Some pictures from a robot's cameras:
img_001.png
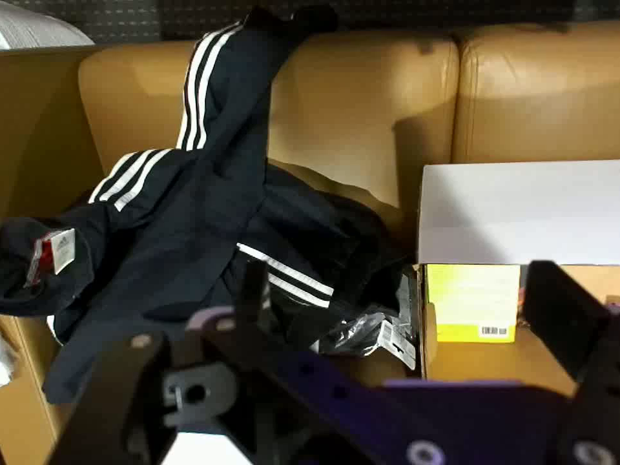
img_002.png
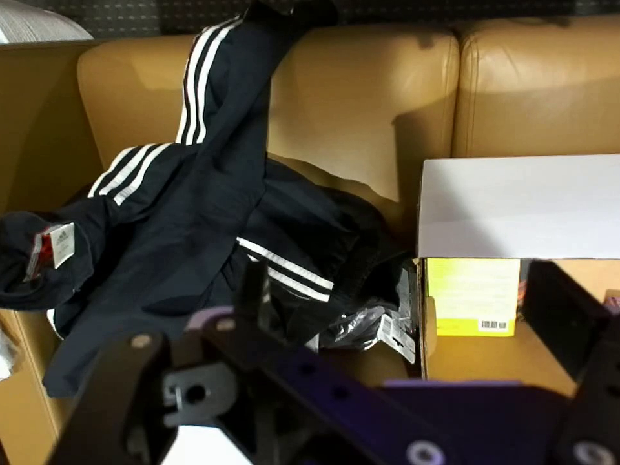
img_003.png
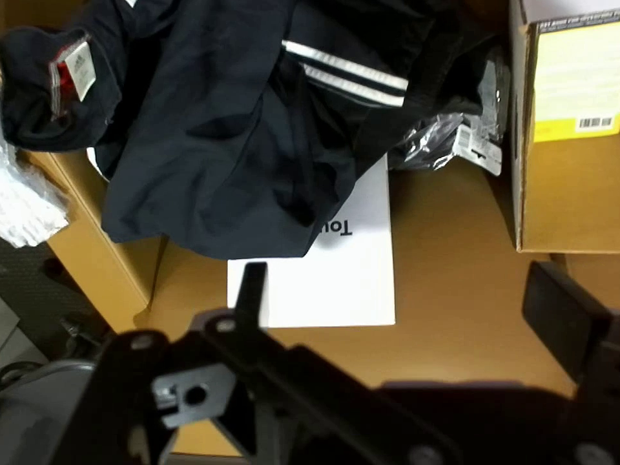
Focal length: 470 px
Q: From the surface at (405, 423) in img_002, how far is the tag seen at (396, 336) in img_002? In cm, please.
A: It comes to 75.5 cm.
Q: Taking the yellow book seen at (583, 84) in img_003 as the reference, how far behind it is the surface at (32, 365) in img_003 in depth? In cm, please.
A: by 66.9 cm
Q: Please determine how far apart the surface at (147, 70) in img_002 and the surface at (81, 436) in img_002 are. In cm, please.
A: roughly 74.9 cm
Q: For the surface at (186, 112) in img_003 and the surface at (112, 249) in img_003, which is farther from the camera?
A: The farther one is the surface at (112, 249) in img_003.
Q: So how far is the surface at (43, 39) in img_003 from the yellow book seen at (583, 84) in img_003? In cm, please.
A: Looks like 66.4 cm.
